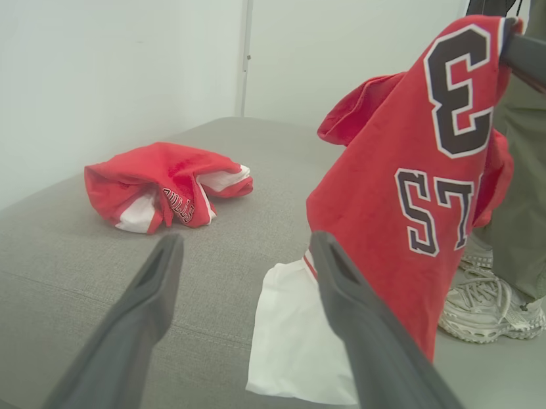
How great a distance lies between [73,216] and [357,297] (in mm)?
453

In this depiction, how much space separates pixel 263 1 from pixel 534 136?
46.68 inches

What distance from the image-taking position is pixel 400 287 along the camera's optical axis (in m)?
0.263

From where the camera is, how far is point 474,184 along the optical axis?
22.2 centimetres

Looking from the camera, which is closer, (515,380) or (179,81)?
(515,380)

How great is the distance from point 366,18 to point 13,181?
141.8 centimetres

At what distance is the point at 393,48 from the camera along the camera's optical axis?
143.1cm

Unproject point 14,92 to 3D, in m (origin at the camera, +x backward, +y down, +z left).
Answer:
(-0.560, -0.209, 0.478)

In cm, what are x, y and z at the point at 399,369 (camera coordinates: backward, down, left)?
(-6.1, 3.2, -2.4)

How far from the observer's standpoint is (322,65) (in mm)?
1483

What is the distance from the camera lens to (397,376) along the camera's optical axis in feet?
0.198

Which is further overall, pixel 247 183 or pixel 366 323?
pixel 247 183

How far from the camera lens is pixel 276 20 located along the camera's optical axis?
141.5 centimetres

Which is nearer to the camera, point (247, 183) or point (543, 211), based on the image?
point (247, 183)

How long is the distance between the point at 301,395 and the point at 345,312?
0.825 ft

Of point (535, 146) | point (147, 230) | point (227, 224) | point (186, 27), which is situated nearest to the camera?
point (147, 230)

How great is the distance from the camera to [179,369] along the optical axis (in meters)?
0.303

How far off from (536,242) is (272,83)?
1.206 meters

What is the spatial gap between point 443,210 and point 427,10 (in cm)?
146.5

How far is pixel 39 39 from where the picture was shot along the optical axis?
583 millimetres

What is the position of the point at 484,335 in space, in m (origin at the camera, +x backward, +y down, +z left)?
(-0.766, 0.313, -0.507)

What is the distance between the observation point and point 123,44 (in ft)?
2.651

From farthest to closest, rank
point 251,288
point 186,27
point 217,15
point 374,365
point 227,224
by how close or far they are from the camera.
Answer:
point 217,15 > point 186,27 > point 227,224 > point 251,288 > point 374,365
